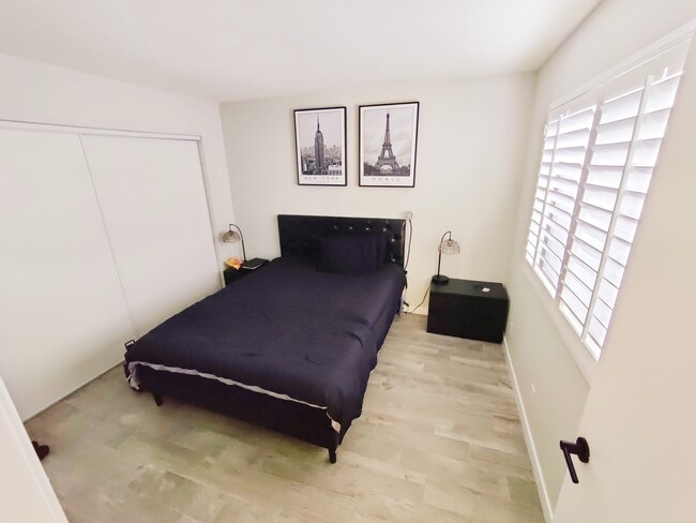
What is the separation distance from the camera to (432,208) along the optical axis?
3082 millimetres

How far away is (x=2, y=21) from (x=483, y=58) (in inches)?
111

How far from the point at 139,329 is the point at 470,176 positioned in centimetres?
349

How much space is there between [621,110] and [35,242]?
339 cm

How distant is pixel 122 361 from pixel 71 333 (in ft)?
1.80

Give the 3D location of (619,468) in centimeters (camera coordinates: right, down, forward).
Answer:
(59, 45, 65)

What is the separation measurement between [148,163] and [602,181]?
3365 millimetres

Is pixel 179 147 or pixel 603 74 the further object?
pixel 179 147

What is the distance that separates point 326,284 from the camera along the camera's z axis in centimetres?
282

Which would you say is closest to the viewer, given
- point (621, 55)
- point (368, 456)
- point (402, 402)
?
point (621, 55)

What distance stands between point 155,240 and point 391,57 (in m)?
2.66

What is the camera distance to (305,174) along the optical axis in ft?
11.2

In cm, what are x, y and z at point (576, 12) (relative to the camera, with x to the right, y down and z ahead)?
(117, -128, 154)

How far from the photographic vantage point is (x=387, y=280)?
2887 millimetres

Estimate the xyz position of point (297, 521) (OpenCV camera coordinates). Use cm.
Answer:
(-25, 129, 150)

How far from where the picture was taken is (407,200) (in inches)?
124

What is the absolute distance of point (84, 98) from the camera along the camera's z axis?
2.29 m

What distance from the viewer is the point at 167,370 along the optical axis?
1.97m

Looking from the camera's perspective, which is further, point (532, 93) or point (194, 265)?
point (194, 265)

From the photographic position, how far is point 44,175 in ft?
6.93

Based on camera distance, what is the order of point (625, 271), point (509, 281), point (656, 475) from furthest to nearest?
point (509, 281)
point (625, 271)
point (656, 475)

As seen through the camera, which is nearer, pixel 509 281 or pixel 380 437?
pixel 380 437

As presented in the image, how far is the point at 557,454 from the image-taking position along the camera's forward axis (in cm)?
143
